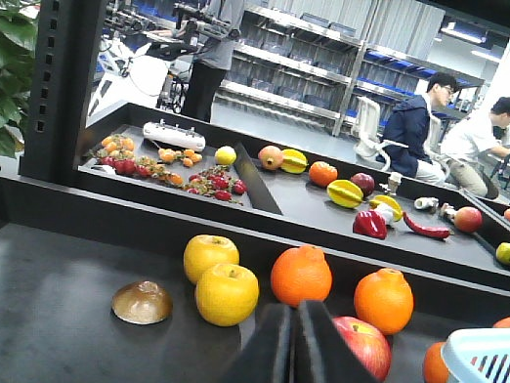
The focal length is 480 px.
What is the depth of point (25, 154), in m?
0.724
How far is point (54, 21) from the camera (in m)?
0.671
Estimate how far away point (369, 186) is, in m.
1.463
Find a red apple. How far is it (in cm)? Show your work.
Position in the image: (367, 342)
Endpoints: (346, 317), (388, 368)
Size in pixels = sqrt((388 - 346)^2 + (368 - 317)^2) = 66 px
True size ≈ 7.6 cm
Distance from the camera = focal length * true size / size in pixels = 480 * 7.6 / 66 = 55.3 cm
